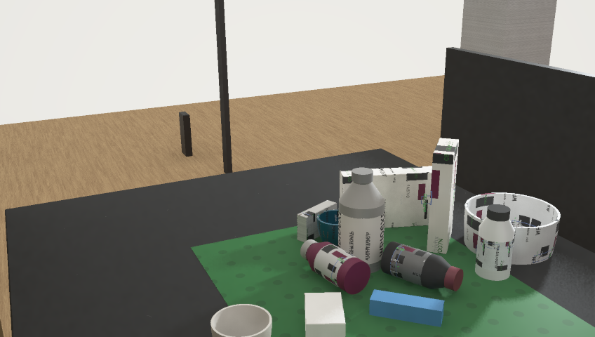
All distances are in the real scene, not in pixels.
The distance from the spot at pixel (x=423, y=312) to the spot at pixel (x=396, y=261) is 10.3 centimeters.
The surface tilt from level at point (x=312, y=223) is 90°.
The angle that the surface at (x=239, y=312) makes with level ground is 86°.
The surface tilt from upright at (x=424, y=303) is 90°.
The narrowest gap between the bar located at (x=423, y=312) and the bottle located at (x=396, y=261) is 4.1 centimeters.
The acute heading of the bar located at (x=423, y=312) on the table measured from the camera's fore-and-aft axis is 71°.
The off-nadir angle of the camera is 71°.
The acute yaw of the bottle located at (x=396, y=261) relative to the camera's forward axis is 50°.
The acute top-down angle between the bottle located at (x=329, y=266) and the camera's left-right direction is 54°.
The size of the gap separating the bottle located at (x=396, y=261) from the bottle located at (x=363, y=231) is 1.4 centimeters.
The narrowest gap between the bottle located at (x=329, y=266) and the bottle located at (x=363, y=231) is 0.4 centimeters.
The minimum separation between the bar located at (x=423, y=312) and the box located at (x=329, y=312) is 3.5 centimeters.
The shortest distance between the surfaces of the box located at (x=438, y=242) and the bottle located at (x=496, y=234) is 5.3 centimeters.
